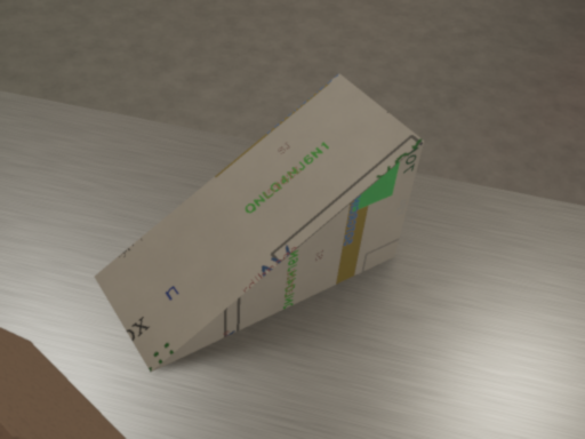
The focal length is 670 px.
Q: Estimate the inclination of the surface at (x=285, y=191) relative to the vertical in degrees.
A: 62
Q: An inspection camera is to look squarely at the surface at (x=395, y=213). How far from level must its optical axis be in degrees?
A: 0
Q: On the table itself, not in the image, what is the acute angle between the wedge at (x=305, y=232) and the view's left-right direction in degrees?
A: 34
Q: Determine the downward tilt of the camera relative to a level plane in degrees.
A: 43
